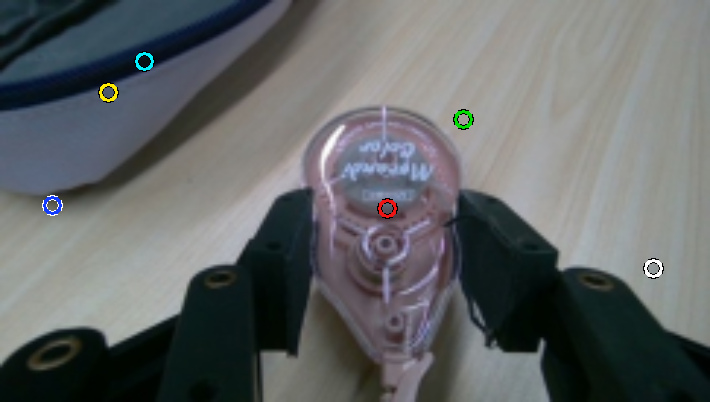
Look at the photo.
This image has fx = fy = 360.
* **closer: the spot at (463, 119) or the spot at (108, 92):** The spot at (108, 92)
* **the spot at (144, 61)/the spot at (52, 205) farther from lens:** The spot at (52, 205)
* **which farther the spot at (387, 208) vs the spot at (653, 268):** The spot at (653, 268)
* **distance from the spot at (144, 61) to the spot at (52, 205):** 7 cm
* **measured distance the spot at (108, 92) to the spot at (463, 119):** 13 cm
